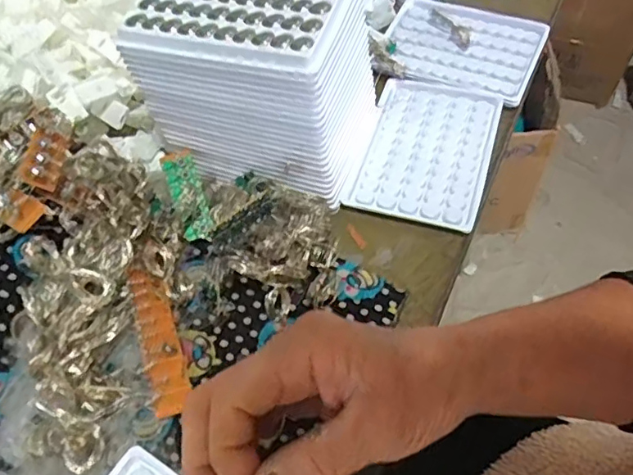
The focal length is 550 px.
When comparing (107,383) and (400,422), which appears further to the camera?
(107,383)

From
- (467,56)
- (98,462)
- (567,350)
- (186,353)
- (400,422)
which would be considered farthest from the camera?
(467,56)

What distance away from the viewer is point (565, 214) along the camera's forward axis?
1176 millimetres

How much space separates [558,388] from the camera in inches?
10.48

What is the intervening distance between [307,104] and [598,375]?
0.22 meters

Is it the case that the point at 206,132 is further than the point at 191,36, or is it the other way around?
the point at 206,132

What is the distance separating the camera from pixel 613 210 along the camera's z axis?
1.18m

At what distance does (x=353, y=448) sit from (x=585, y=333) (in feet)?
0.43

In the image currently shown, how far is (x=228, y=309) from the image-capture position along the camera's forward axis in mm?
360

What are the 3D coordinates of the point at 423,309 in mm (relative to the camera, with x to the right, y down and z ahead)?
(70, 47, 354)

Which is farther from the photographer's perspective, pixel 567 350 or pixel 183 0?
pixel 183 0

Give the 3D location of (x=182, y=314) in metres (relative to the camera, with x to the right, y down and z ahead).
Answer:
(-0.086, 0.049, 0.363)

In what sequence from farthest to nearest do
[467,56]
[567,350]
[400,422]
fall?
[467,56] → [567,350] → [400,422]

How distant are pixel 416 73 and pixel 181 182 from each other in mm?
209

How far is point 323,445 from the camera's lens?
214 mm

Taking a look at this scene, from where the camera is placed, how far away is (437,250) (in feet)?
1.21

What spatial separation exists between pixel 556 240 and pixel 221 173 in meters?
0.95

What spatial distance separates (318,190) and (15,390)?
0.22m

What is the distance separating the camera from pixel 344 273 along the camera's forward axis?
1.196 ft

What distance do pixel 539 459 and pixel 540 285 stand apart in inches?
29.60

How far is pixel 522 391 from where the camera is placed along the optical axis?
26.2 centimetres

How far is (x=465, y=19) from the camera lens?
0.47 m

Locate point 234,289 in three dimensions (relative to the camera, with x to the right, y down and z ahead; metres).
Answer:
(-0.054, 0.034, 0.368)
